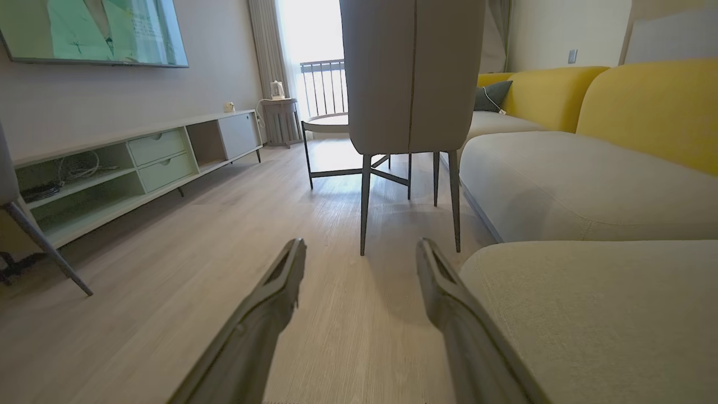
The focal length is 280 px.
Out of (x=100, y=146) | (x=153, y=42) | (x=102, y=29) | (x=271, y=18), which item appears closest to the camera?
(x=100, y=146)

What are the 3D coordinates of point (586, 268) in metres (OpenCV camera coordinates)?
(0.331, 0.098, 0.393)

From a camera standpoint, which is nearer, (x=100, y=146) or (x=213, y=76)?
(x=100, y=146)

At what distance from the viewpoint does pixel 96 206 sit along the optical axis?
4.860 feet

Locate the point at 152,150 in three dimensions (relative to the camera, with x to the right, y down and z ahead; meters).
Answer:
(-1.212, -0.299, 1.613)

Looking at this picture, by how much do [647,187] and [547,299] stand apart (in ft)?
1.781

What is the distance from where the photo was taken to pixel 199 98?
8.369 feet

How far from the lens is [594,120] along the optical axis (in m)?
1.345

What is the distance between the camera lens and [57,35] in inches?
55.66

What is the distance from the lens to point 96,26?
5.312 feet

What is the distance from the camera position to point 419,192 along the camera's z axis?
5.566ft

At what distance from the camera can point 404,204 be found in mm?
1541

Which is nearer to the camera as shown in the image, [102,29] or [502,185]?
[502,185]

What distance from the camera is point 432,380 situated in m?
0.622

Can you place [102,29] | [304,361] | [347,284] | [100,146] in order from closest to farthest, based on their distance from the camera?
[304,361] < [347,284] < [100,146] < [102,29]

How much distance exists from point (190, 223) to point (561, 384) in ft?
5.815

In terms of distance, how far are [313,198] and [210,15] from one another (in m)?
2.399

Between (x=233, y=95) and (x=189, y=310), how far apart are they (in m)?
2.767

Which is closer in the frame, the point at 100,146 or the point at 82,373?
the point at 82,373

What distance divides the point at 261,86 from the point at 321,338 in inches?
145.01

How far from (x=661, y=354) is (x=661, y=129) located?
1.172m

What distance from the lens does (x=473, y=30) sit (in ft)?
2.457

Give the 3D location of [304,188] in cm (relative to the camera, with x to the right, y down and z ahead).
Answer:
(-38.3, -8.9, 198.4)
